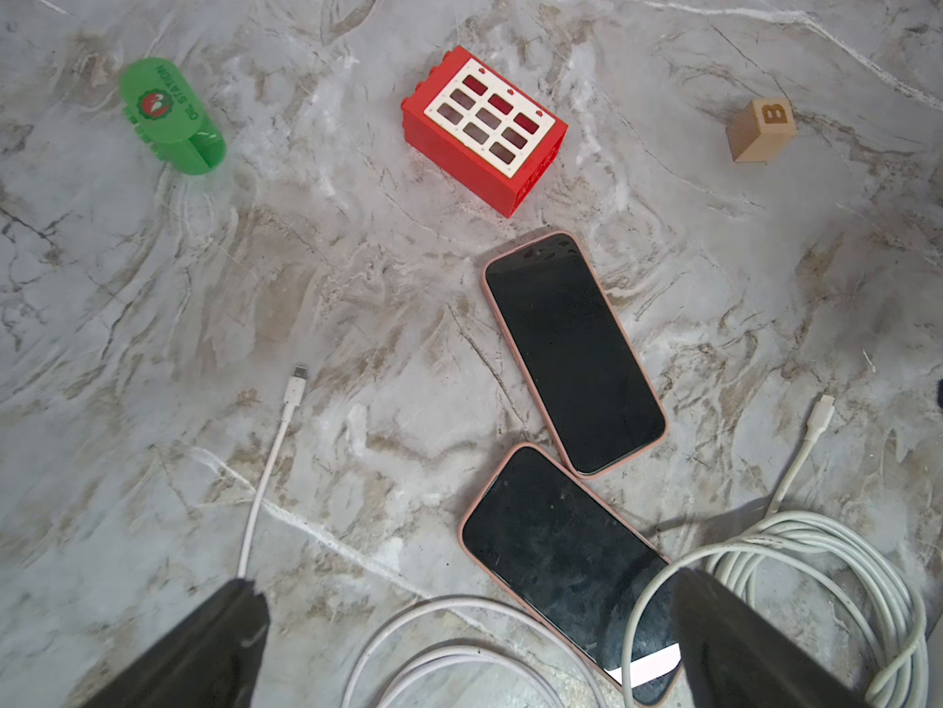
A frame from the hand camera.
1. Estimate, in the real 3D scene, the distance from the pink-cased phone at pixel (550, 234) to the wooden cube at pixel (762, 128). Report lengths in centimetres.
The Euclidean distance from the pink-cased phone at pixel (550, 234) to the wooden cube at pixel (762, 128) measures 17.5 cm.
2. How far from the camera would you say the pink-cased phone at pixel (550, 234) is in centimetres?
The pink-cased phone at pixel (550, 234) appears at a camera distance of 29.6 cm.
3. What is the maximum extent of the red block in centimetres?
The actual length of the red block is close to 10.1 cm.
4. At what distance from the camera does the wooden cube at pixel (762, 128) appear in centimetres?
The camera depth at the wooden cube at pixel (762, 128) is 31.0 cm.
